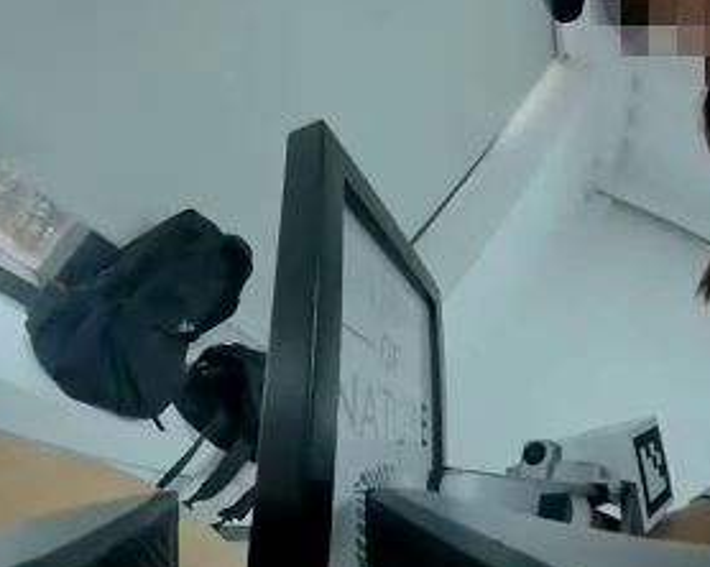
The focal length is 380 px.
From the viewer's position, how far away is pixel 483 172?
5.396 ft

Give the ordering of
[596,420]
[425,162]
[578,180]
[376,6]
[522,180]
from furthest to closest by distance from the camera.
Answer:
1. [578,180]
2. [596,420]
3. [522,180]
4. [425,162]
5. [376,6]

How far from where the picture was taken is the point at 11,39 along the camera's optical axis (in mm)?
392

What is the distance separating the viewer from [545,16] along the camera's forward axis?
1.56 metres

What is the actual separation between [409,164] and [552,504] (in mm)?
1227

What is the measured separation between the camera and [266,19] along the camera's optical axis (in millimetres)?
705

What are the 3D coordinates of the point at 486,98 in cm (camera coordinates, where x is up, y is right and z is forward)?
(71.8, 53.1, 146.2)

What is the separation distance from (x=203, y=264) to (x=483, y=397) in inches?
74.04

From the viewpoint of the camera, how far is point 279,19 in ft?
2.38

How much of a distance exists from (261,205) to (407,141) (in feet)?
1.85

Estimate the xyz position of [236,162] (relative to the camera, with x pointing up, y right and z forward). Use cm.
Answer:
(27.5, -25.5, 81.2)

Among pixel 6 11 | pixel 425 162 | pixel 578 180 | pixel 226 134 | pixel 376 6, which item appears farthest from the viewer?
pixel 578 180

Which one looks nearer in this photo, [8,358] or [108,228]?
[8,358]

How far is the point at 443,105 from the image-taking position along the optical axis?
1.28m

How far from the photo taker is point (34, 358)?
529 millimetres

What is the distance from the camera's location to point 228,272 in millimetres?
744

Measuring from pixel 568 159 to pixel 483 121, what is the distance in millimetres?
612

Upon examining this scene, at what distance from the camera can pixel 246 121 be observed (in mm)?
782

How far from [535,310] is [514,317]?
5.18 inches

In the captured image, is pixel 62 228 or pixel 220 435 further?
pixel 220 435

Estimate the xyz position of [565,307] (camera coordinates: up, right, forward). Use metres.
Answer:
(-0.131, 1.256, 2.252)

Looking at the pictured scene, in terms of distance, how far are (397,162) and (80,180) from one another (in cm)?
93.1
